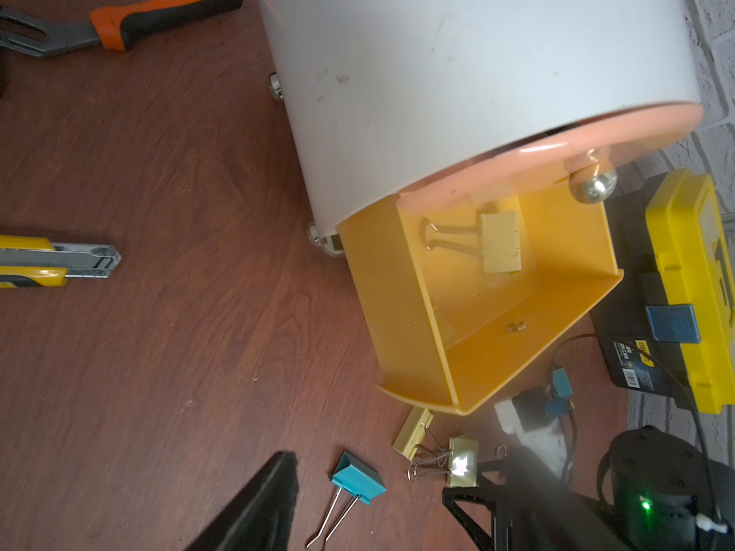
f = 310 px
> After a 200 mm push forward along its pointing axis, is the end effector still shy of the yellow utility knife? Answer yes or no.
no
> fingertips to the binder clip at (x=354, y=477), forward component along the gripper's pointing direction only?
That'd be 119 mm.
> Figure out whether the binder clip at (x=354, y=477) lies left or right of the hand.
Left, judging by the image.
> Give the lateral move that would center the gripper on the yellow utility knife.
Approximately 216 mm left.
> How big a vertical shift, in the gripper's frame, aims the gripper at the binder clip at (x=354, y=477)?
Roughly 197 mm down.
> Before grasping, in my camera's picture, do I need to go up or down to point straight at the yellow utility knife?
Should be up.
